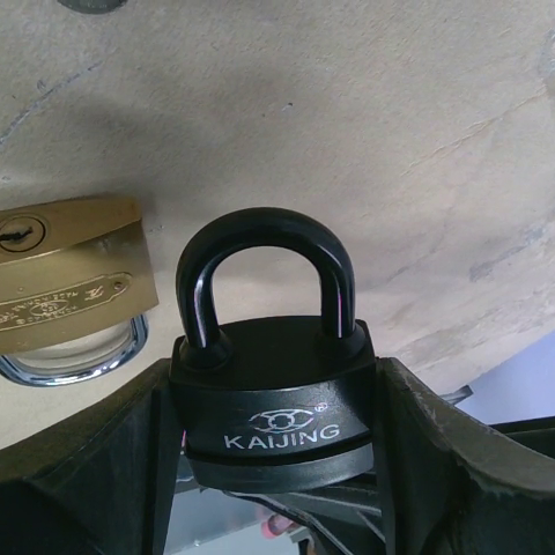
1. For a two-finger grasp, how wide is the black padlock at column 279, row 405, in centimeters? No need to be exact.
5 cm
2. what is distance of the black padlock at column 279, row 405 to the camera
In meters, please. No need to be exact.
0.12 m
